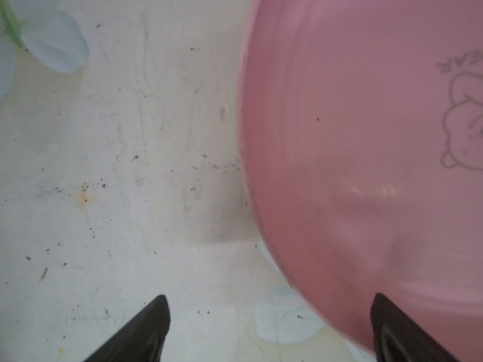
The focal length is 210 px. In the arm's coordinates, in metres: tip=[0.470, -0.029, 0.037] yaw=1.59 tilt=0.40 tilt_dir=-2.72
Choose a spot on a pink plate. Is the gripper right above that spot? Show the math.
Pink plate: at (398, 182)
Going straight down, the gripper lands at: (273, 278)
Gap right in the image ≈ 0.061 m
Gap up in the image ≈ 0.051 m
Image right, in the arm's axes = (cos(yaw), sin(yaw)) = (cos(1.59), sin(1.59)) = (-0.019, 1.000)
Image up, in the arm's axes = (-sin(yaw), cos(yaw)) = (-1.000, -0.019)
Move = gap right × image right + gap up × image up = 0.061 × (-0.019, 1.000) + 0.051 × (-1.000, -0.019) = (-0.052, 0.060) m
Target = tip + move = (0.470, -0.029) + (-0.052, 0.060) = (0.418, 0.031) m
Length of the move = √((-0.052)² + 0.060²) = 0.079 m
Lined up (within 0.02 m)? 0.079 ≥ 0.02, so no
